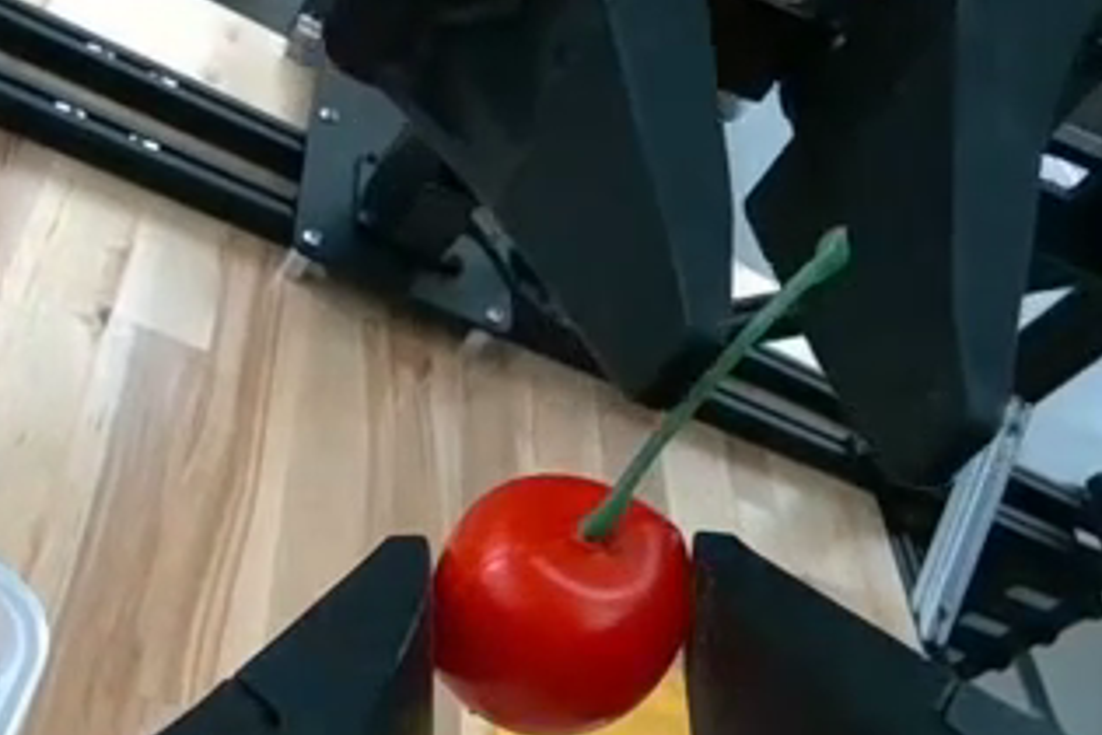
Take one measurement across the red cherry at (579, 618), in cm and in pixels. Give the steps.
Real size: about 2.2 cm
Opposite edges: (444, 551), (669, 663)
Apparent size = sqrt((669 - 444)^2 + (663 - 551)^2) = 251 px
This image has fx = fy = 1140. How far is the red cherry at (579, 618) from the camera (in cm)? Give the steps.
Distance from the camera = focal length * real size / apparent size = 1140 * 2.2 / 251 = 10.0 cm
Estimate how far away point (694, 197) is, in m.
0.10
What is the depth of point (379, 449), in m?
0.53
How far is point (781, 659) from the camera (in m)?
0.08
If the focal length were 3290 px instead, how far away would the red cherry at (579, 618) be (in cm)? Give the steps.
Distance from the camera = focal length * real size / apparent size = 3290 * 2.2 / 251 = 28.8 cm
